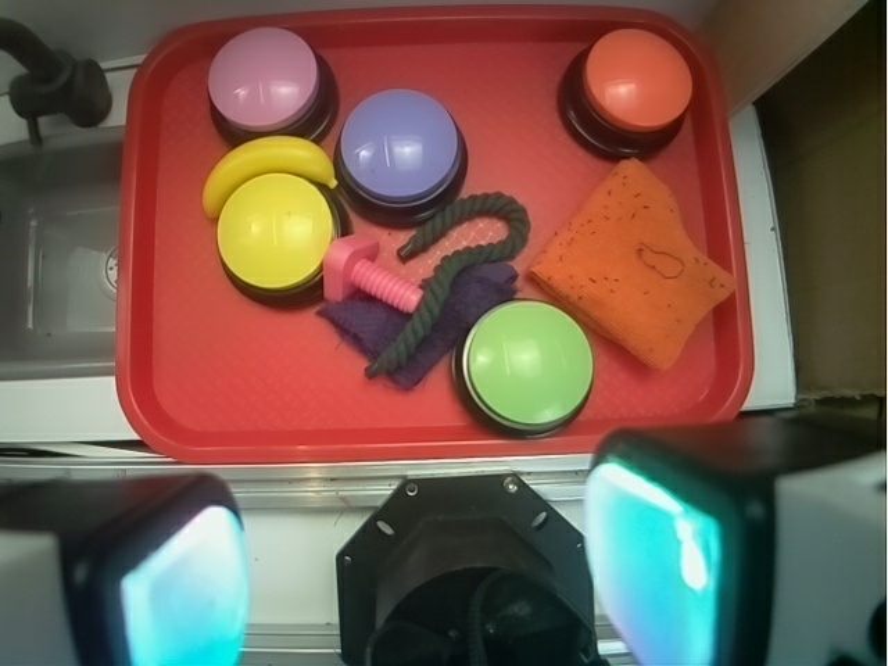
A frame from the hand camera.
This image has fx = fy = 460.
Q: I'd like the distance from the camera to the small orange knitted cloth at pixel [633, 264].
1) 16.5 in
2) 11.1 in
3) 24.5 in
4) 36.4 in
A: 2
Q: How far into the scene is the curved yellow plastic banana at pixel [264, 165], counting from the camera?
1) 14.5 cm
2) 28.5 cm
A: 2
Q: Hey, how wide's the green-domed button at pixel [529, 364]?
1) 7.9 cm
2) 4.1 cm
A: 1
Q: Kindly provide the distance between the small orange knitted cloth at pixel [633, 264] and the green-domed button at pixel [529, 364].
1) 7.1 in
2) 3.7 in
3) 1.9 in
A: 2
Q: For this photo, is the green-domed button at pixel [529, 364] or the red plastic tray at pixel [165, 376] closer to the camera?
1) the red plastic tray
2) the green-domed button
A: 2
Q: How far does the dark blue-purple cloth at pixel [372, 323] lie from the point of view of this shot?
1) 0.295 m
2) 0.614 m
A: 1
